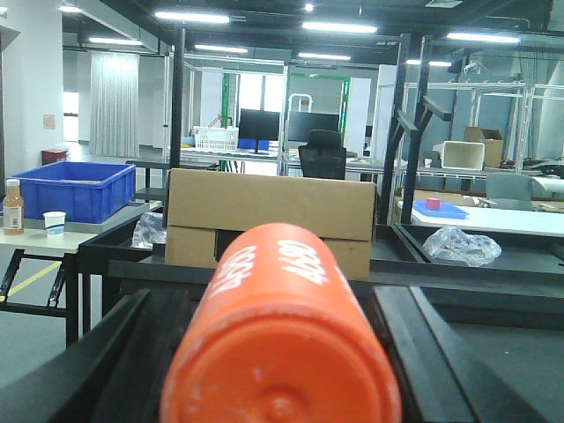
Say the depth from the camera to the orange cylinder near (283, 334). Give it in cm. Approx. 7.7 cm.
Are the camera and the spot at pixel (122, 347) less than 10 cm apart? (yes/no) Yes.
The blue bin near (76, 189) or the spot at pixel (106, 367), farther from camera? The blue bin near (76, 189).
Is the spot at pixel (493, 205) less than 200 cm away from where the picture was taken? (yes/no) No.
